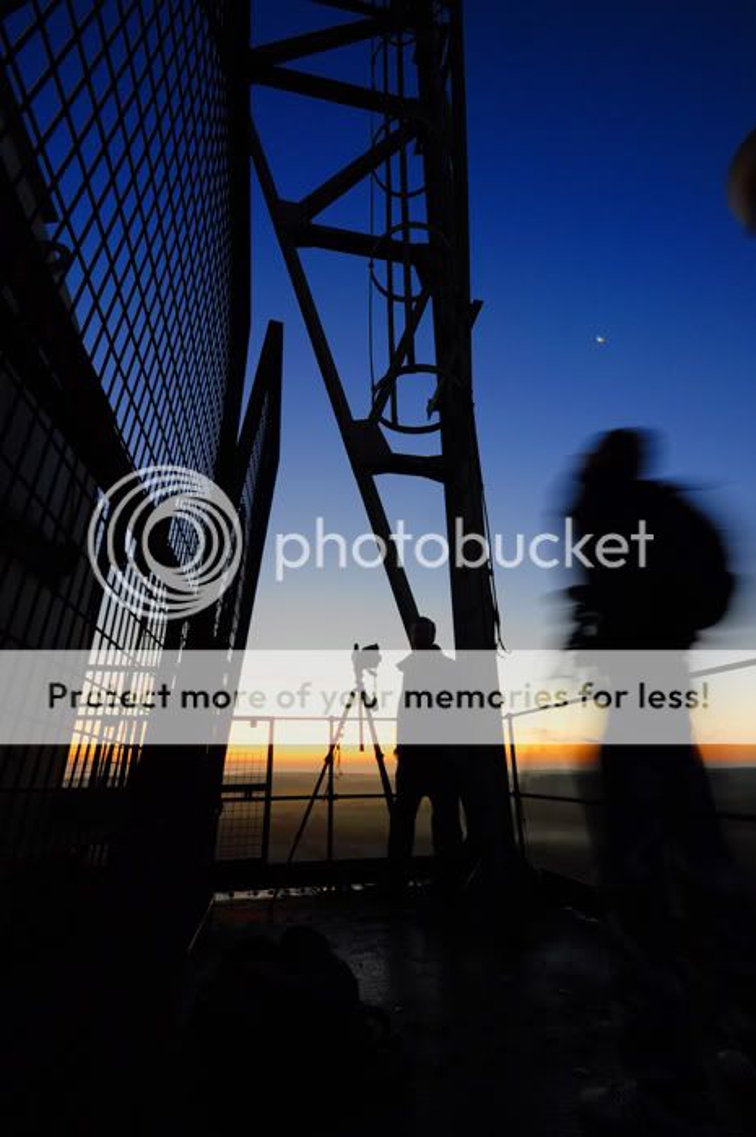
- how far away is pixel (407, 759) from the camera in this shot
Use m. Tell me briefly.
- Estimated at 3.86 metres.
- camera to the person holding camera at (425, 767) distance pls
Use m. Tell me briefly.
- Looks like 3.85 metres.
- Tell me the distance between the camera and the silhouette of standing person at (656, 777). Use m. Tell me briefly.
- 1.84 metres or so.
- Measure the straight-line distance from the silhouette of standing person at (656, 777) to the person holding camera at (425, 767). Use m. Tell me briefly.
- I'd say 2.14 metres.
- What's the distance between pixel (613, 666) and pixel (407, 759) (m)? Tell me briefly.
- Close to 2.12 metres.
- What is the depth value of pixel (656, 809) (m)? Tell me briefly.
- I'd say 1.82 metres.
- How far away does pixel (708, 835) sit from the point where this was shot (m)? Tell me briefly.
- The depth is 1.78 metres.
